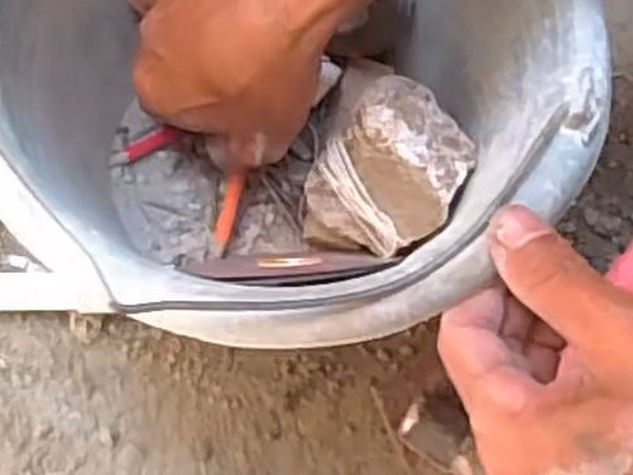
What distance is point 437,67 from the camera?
18.34 inches

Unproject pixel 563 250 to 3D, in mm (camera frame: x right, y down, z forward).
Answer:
(81, 3, 315)

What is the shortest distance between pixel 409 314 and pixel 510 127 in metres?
0.115

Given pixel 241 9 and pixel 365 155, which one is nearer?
pixel 241 9

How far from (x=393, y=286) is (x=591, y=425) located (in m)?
0.078

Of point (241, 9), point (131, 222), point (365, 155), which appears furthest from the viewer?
point (131, 222)

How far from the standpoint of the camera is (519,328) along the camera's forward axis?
343 mm

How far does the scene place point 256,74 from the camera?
35.8 centimetres

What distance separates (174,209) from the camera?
1.581 feet

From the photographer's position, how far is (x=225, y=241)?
46.9 cm

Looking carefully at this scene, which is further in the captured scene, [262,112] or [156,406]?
[156,406]

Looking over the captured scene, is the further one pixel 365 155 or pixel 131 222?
pixel 131 222

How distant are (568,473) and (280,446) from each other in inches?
9.08

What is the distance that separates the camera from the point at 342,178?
1.370 feet

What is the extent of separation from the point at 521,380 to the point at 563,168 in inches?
3.39

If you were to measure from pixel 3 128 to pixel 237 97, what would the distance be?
0.309ft

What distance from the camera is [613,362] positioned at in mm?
286

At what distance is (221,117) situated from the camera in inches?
15.07

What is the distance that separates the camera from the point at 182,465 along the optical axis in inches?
19.35

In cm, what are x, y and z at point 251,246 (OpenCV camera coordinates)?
(-3.5, 0.4, 48.3)

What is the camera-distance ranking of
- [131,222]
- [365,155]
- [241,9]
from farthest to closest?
[131,222]
[365,155]
[241,9]

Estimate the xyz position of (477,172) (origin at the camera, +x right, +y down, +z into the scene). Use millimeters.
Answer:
(70, -29, 410)

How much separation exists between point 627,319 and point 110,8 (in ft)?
0.964
